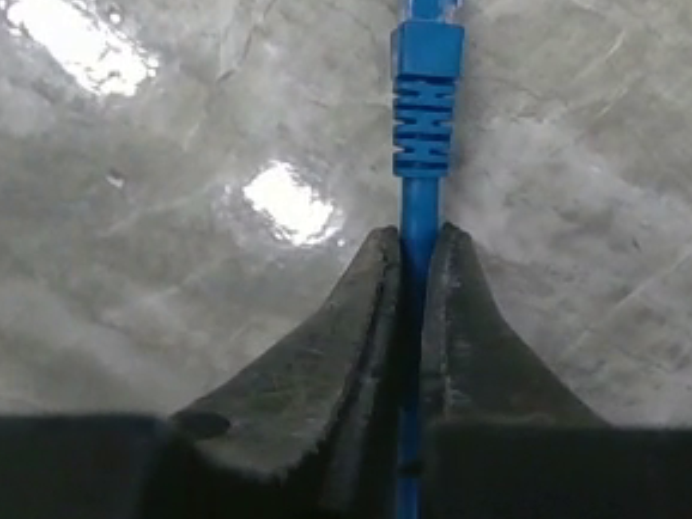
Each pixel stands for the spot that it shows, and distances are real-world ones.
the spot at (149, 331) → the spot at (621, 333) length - 78 mm.
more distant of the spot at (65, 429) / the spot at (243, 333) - The spot at (243, 333).
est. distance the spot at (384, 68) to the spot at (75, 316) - 67 mm.
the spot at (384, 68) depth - 148 mm.
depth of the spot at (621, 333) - 151 mm.
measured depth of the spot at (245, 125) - 154 mm.
